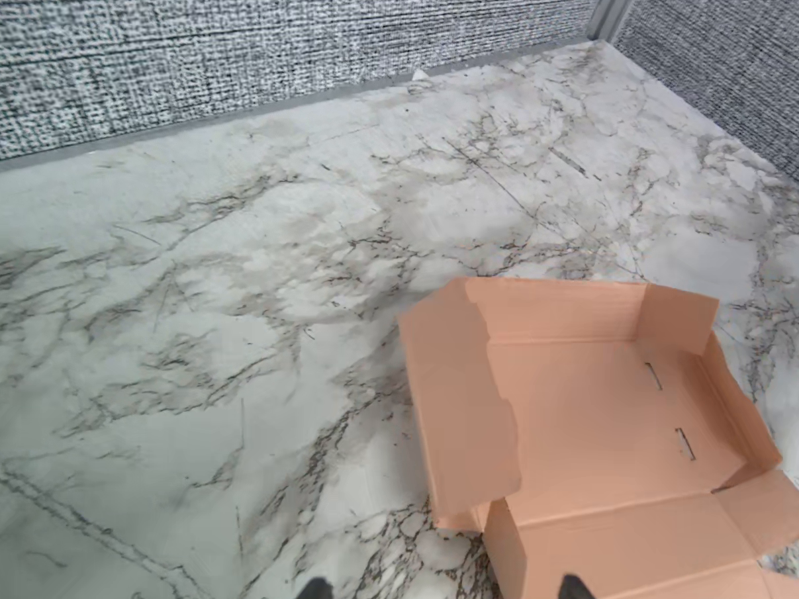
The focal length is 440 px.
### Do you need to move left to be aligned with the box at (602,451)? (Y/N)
N

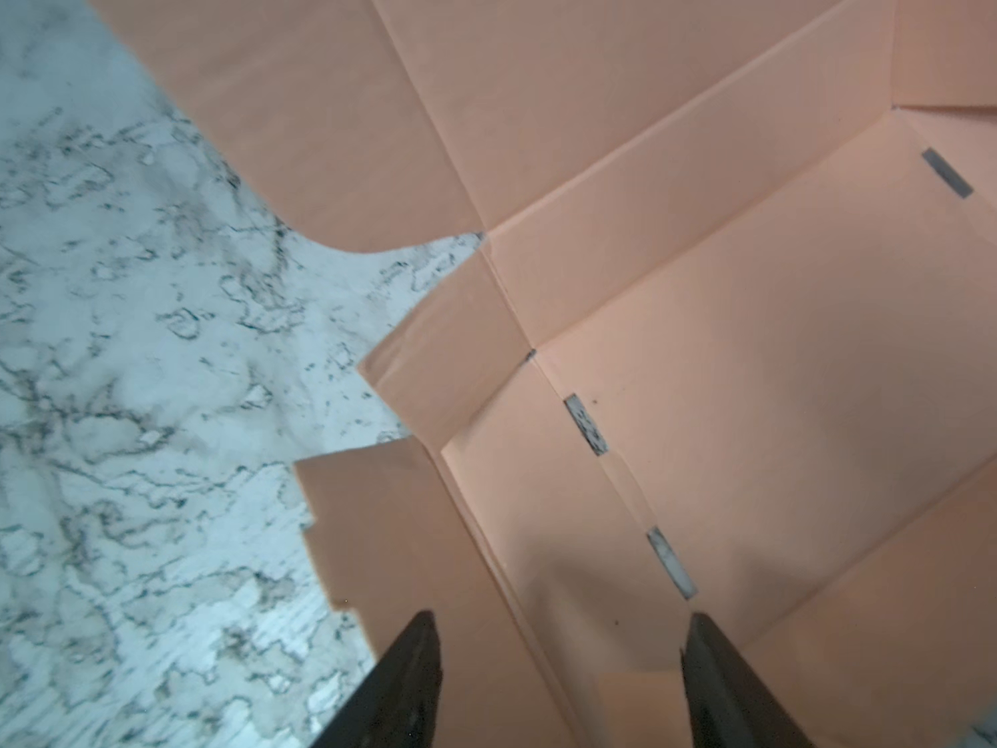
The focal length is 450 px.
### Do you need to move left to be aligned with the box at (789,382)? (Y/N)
N

